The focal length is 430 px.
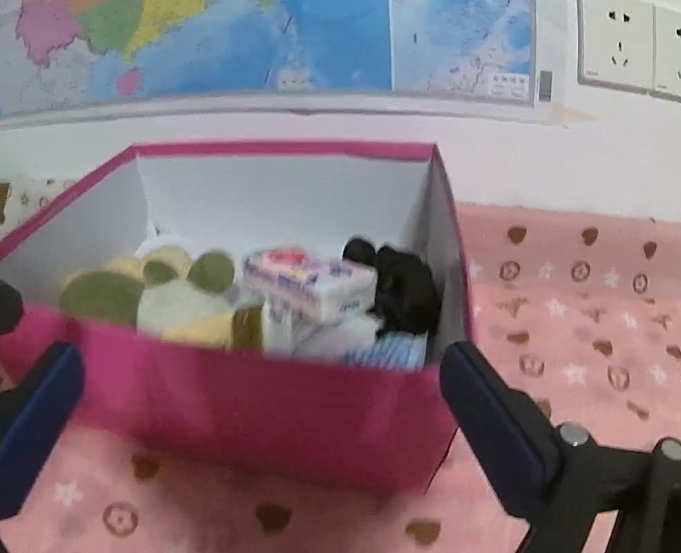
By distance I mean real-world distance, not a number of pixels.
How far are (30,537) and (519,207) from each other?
0.45 m

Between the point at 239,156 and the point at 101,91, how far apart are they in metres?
0.20

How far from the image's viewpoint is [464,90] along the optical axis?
33.8 cm

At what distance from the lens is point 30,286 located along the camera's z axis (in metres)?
0.25

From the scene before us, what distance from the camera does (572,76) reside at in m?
0.31

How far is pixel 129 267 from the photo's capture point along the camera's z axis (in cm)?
30.9

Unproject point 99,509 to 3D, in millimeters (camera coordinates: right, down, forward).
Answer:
(-125, 137, 183)

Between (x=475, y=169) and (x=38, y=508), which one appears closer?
(x=38, y=508)

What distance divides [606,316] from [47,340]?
1.355 feet

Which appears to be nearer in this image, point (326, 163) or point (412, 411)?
point (412, 411)

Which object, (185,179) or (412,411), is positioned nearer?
(412,411)

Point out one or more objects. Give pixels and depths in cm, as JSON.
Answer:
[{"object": "magenta box", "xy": [277, 414], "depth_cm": 17.8}, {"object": "pink flowered tissue pack", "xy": [312, 280], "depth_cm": 24.6}, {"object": "blue checked cloth", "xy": [391, 352], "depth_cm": 21.9}, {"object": "pink cloth", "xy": [588, 380], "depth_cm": 26.7}]

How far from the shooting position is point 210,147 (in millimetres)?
361

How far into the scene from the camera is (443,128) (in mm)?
361

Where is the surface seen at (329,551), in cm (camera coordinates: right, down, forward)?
(0.2, 13.9, 18.2)

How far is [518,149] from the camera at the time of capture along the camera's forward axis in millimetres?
359

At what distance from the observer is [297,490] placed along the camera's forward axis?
21.2 cm

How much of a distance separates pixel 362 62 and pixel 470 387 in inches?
12.54
